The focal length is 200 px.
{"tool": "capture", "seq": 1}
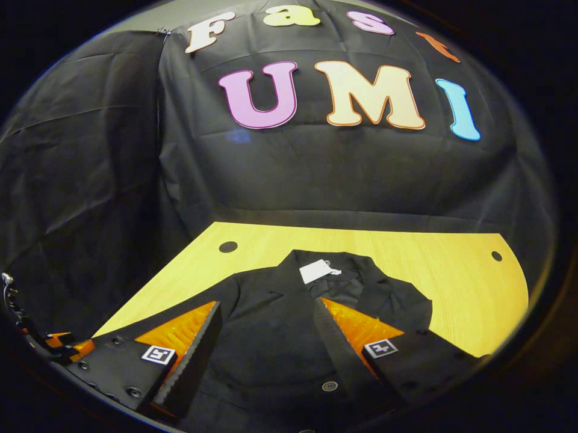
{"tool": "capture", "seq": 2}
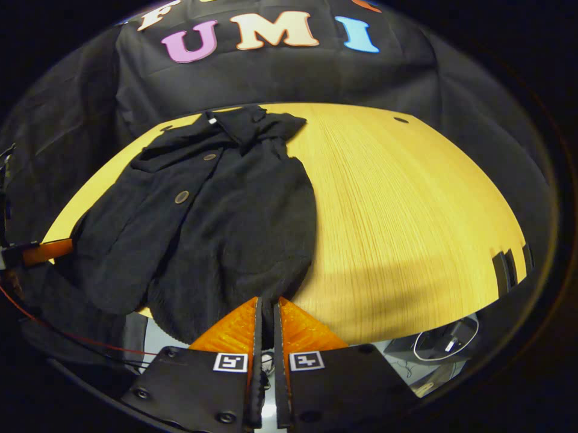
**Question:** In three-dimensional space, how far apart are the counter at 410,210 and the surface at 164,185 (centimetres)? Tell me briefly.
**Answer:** Somewhere around 32.7cm.

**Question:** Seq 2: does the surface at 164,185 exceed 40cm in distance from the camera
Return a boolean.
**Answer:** False

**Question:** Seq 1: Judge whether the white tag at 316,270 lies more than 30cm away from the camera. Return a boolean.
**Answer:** True

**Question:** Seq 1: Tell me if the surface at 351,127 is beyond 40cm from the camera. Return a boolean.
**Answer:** True

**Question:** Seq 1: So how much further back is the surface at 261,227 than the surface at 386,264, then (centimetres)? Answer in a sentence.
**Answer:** The surface at 261,227 is 22.6cm farther back.

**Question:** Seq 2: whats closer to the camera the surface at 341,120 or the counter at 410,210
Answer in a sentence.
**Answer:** It's the counter at 410,210.

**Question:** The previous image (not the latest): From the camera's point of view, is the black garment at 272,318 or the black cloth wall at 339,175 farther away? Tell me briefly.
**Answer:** Farther: the black cloth wall

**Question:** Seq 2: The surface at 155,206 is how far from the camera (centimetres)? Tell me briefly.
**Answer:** 21.1cm.

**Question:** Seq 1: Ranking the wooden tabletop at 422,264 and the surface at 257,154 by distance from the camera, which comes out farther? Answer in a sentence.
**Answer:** The surface at 257,154 lies farther out.

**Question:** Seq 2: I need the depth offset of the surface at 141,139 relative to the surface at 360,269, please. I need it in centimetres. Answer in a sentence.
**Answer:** The gap is 36.3cm.

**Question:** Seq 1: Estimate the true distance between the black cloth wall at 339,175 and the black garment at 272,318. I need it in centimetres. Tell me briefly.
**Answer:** Around 57.1cm, point to point.

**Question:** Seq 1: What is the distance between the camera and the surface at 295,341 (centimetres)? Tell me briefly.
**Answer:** Roughly 24.8cm.

